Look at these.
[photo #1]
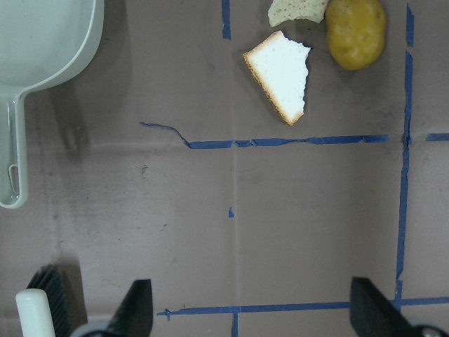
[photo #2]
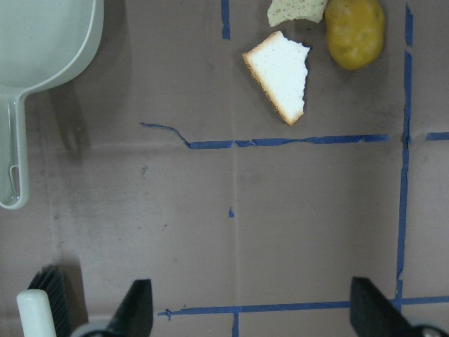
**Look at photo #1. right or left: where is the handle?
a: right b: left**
b

